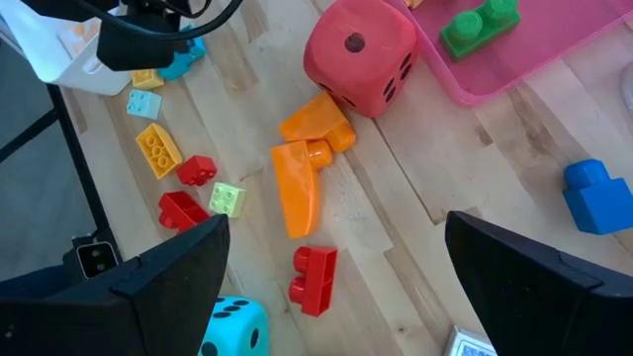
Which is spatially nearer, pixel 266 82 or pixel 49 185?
pixel 266 82

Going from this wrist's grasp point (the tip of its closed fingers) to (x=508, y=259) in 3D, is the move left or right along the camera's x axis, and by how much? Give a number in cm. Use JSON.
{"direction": "right", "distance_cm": 3.9}

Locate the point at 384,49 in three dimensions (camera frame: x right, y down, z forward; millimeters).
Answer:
(56, -104, 262)

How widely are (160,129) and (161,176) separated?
5.9 cm

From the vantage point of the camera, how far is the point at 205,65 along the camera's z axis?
0.402 m

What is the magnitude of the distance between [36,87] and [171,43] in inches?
79.33

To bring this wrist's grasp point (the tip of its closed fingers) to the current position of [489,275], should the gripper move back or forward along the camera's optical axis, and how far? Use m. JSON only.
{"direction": "back", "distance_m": 0.020}

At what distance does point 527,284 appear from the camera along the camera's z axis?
0.076 metres

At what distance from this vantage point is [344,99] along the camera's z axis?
29.6 cm

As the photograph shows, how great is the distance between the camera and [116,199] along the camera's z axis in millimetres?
427

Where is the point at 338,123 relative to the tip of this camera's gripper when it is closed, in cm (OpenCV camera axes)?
(1.2, -7.2, 20.9)

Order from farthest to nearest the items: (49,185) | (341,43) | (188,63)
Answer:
(49,185)
(188,63)
(341,43)

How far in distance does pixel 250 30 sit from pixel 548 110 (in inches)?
12.96

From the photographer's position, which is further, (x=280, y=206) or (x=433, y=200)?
(x=280, y=206)

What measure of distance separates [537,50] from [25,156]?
2.229m

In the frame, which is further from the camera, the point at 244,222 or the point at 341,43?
the point at 244,222

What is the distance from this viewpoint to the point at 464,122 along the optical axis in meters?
0.314

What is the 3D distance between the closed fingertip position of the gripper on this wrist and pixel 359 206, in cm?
23.0

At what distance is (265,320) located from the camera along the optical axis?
0.347 meters

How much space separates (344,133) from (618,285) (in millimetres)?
268

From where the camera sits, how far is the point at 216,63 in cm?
39.8

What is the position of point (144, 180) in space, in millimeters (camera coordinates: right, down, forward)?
(-222, 4, 416)

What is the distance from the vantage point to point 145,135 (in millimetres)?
395

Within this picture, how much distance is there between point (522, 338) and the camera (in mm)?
77

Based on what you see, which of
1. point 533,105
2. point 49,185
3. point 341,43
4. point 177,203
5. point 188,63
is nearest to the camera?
point 341,43

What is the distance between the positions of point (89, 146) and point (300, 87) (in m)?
0.316

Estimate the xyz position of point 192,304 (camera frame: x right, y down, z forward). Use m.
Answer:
(-0.031, 0.031, 0.080)
